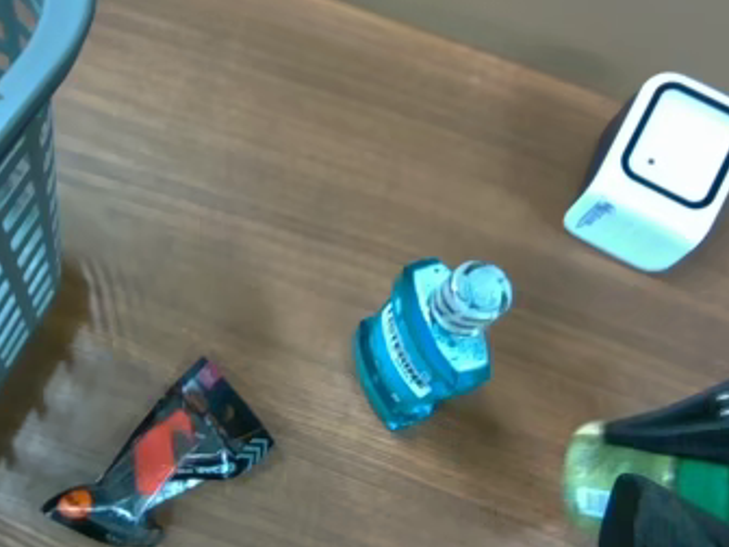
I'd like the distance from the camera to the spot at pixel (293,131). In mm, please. 580 millimetres
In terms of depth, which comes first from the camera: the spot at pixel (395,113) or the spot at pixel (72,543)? The spot at pixel (72,543)
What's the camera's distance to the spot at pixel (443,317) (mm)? 371 millimetres
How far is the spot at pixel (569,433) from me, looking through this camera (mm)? 532 millimetres
